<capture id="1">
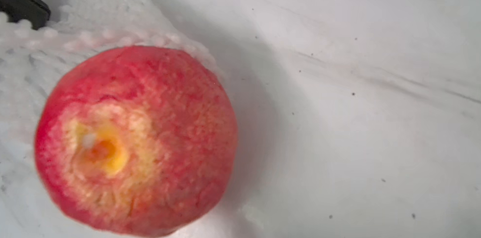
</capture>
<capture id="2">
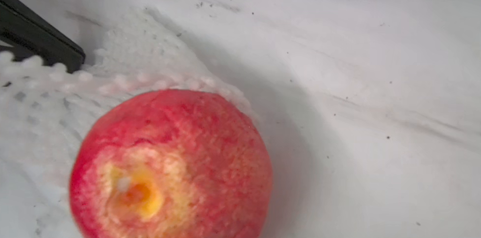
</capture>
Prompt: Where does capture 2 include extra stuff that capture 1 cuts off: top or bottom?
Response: top

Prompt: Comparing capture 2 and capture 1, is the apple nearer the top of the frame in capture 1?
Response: yes

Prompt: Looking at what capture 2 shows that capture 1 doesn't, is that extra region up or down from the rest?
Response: up

